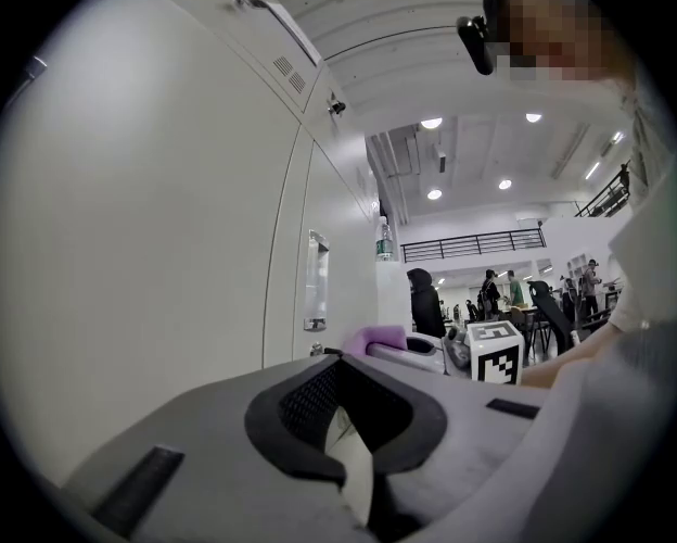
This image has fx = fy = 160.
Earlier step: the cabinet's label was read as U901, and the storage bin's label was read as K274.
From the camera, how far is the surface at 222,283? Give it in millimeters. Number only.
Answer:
89
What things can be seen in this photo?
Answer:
A black and grey gripper, a pale cabinet, a plastic bottle, a white block with black markings, a purple object, a black railing, ceiling lights and several people are in view.
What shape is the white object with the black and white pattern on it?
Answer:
Roughly a cube.
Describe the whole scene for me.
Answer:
A gripper with black jaws points into a large indoor room, with a tall pale cabinet on the left and a person close by on the right. Farther back, several people stand near tables and chairs. Above them are a black railing and a white ceiling with bright lights.
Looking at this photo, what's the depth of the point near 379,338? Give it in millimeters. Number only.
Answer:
210
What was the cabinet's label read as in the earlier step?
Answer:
The cabinet's label was read as U901.
